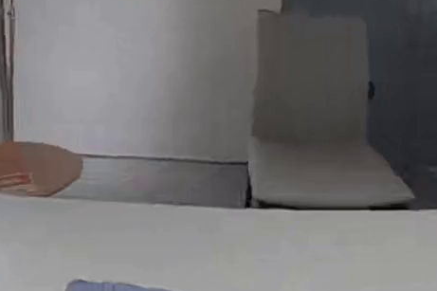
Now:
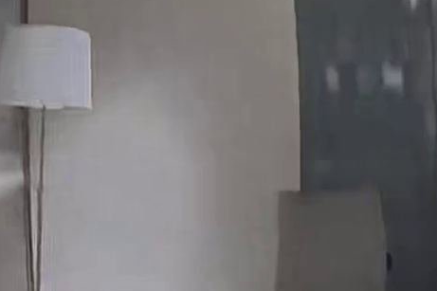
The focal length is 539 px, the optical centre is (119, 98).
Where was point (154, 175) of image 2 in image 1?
[131, 1]
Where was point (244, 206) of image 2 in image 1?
[222, 34]
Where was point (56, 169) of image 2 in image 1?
out of view
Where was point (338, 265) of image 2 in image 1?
[318, 90]
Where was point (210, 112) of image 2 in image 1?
out of view
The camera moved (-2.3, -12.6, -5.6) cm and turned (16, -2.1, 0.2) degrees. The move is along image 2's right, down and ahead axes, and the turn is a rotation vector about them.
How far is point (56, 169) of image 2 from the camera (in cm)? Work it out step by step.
Match in image 1: out of view, so can't triangulate
Depth ≈ 268.4 cm
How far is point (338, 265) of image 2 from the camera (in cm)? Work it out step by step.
Match in image 1: (318, 90)
Lens distortion: too large to triangulate
Depth ≈ 162.6 cm
